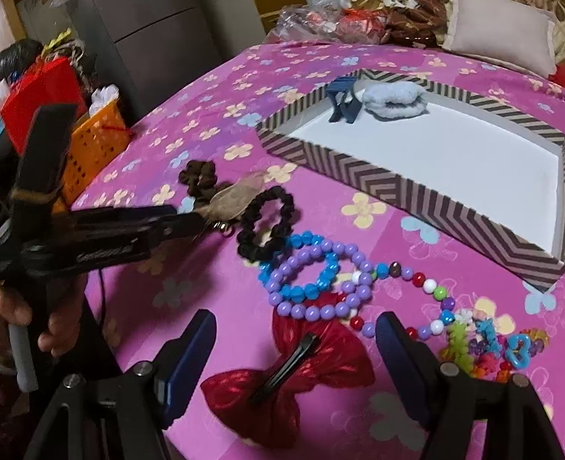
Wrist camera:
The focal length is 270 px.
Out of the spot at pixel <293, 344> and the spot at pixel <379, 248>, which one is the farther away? The spot at pixel <379, 248>
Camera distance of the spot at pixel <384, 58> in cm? 50.1 cm
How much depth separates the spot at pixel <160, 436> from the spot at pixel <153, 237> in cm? 11.1 cm
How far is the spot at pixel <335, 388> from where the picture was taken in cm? 13.7 cm
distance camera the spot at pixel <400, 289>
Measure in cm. 16.7 cm
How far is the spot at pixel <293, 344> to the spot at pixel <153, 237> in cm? 11.2 cm
